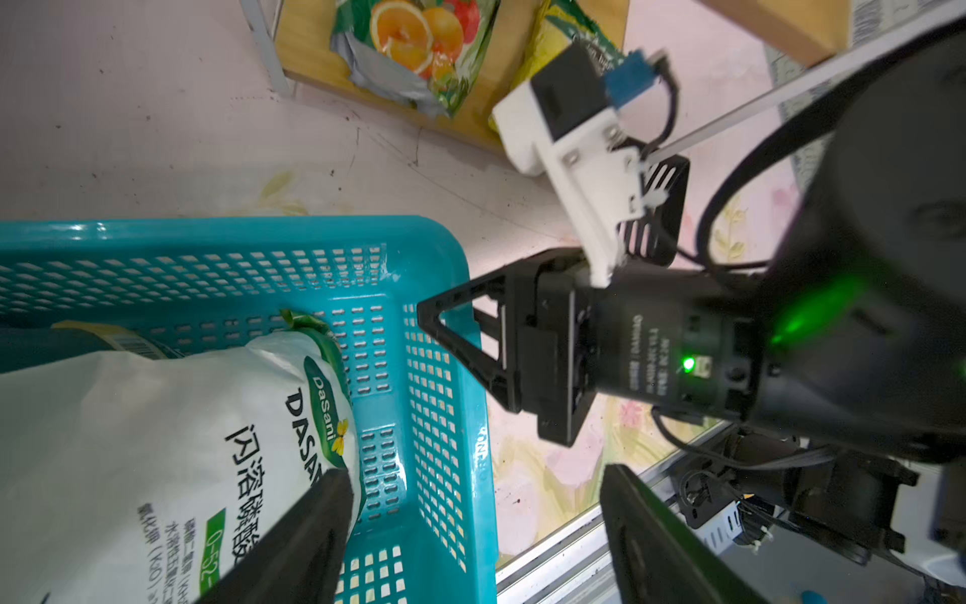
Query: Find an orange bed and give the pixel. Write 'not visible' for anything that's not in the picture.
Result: not visible
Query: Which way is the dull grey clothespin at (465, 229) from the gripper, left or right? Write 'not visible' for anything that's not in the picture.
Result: not visible
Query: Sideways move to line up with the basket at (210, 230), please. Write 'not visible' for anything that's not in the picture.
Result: Approximately 13.5 cm left.
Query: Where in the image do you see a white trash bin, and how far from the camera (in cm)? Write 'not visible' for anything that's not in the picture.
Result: not visible
